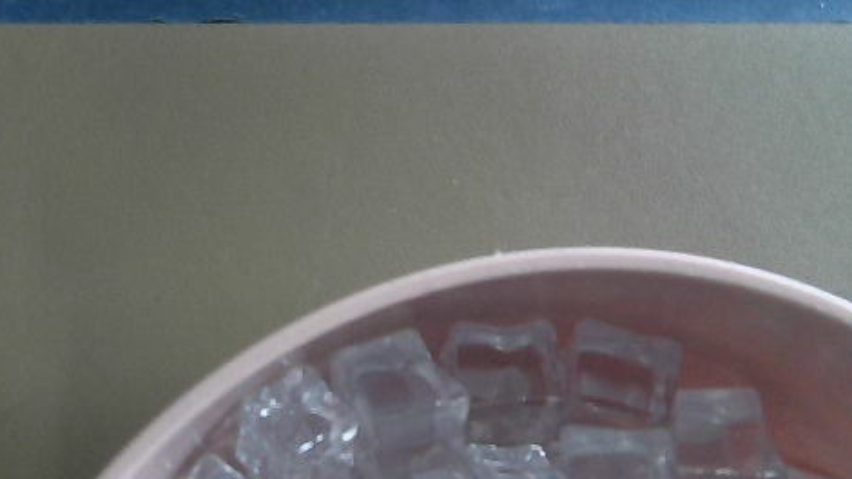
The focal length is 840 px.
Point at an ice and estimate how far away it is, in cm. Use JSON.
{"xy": [620, 372], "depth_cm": 18.3}
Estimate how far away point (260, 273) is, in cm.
22.7
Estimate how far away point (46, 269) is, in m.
0.225
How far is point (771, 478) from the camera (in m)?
0.179
